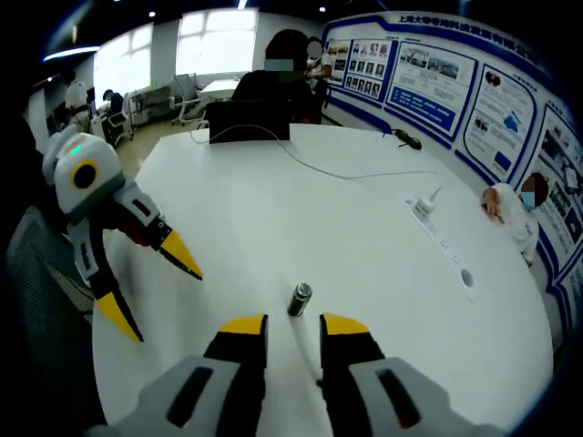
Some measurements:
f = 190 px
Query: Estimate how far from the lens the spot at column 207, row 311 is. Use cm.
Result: About 17.5 centimeters.
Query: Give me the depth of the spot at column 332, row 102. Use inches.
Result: About 130.4 inches.
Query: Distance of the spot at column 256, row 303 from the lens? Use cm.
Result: About 19.2 centimeters.
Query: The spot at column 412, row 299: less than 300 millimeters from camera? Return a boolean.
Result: True
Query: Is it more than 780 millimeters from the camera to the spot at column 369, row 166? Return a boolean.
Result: False
